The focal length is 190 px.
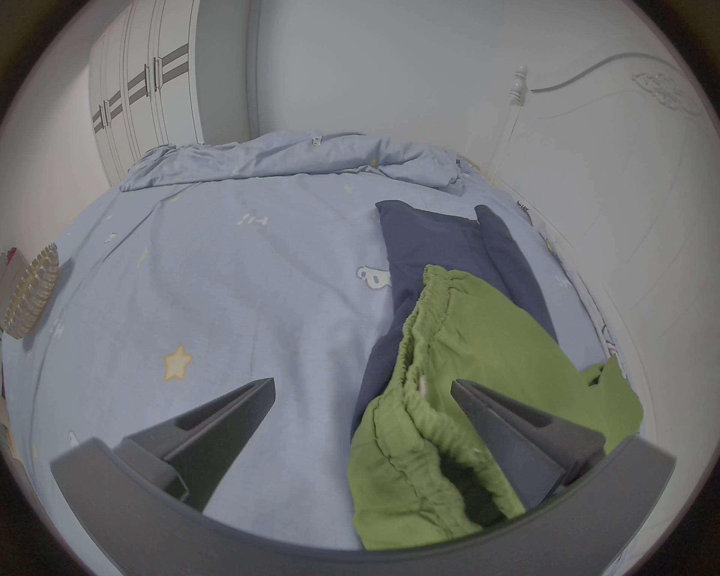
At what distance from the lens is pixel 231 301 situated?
181 millimetres

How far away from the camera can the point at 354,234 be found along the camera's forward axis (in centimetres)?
28.0

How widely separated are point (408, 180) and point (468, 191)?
7.93 inches

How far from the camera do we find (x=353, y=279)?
0.720 feet

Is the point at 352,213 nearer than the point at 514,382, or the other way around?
the point at 514,382

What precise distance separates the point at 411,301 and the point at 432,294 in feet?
0.075

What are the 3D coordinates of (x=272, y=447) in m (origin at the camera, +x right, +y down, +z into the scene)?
(-0.061, 0.112, 0.105)

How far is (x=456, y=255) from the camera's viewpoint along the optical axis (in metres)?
0.248

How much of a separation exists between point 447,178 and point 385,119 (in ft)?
3.240

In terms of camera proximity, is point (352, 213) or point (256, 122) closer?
point (352, 213)

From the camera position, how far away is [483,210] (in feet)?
0.977

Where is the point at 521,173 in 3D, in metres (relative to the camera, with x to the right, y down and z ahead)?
(0.584, -0.413, 0.507)

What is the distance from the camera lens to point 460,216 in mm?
374

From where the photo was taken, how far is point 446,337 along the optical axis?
155 mm

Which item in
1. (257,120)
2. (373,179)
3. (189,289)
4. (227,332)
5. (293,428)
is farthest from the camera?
(257,120)

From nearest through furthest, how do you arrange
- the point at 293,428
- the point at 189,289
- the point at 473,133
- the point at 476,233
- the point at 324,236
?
the point at 293,428
the point at 189,289
the point at 324,236
the point at 476,233
the point at 473,133

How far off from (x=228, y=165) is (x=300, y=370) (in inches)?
22.73

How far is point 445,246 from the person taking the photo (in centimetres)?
25.5

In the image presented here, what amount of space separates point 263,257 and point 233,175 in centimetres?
37.5

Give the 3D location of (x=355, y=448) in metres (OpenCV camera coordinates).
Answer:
(-0.002, 0.100, 0.101)

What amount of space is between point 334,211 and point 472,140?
1263mm

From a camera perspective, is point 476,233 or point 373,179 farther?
point 373,179

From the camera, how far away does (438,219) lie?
31.6 cm
